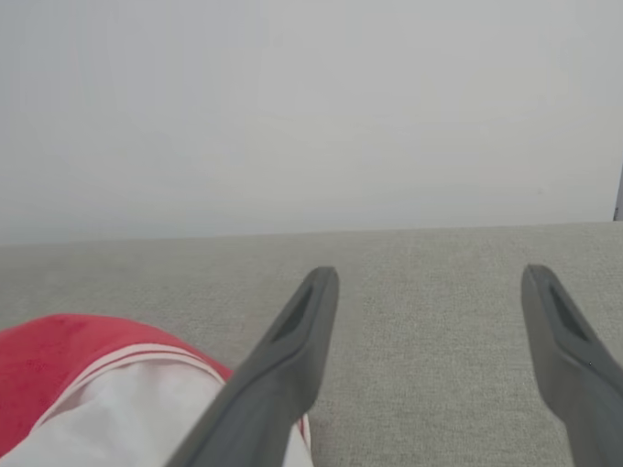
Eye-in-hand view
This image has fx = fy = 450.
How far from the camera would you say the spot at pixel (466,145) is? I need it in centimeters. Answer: 53.9cm
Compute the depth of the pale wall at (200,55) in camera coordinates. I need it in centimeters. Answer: 55.2cm
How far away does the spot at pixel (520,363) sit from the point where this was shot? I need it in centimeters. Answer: 26.3cm
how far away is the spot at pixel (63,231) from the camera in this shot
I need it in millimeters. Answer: 742mm
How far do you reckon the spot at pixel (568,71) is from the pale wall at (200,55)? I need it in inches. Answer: 16.8in
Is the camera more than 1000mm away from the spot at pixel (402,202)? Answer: no
